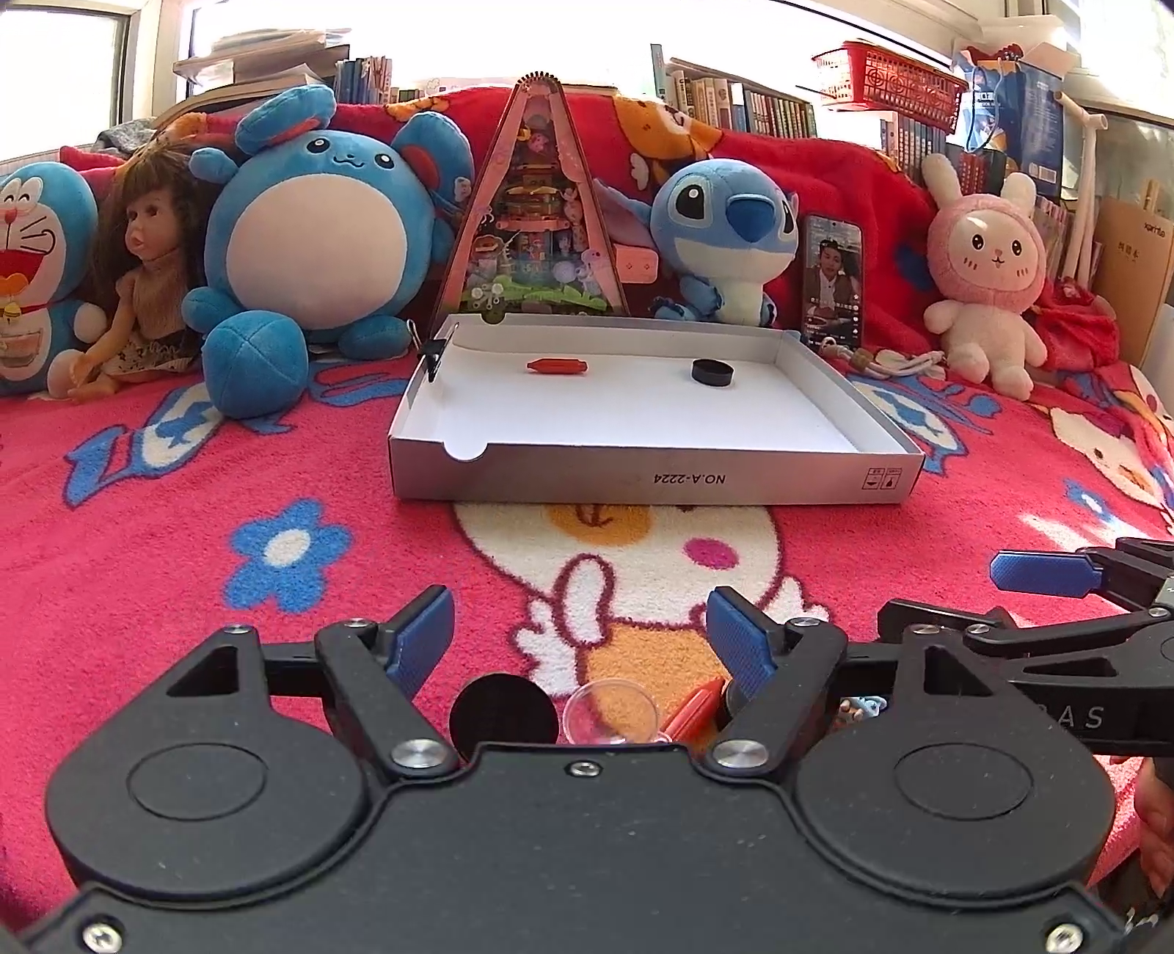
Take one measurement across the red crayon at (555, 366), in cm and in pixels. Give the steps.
Actual size ≈ 4.6 cm
Edges: (527, 366), (587, 366)
Size in the image = 587 - 527 = 60 px
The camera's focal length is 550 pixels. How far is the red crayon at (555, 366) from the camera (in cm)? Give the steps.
Distance from the camera = focal length * actual size / size in the image = 550 * 4.6 / 60 = 42.2 cm
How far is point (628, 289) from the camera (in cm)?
49.0
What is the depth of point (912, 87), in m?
0.497
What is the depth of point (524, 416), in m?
0.352
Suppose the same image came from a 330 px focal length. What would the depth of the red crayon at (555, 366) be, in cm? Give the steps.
Distance from the camera = focal length * actual size / size in the image = 330 * 4.6 / 60 = 25.3 cm
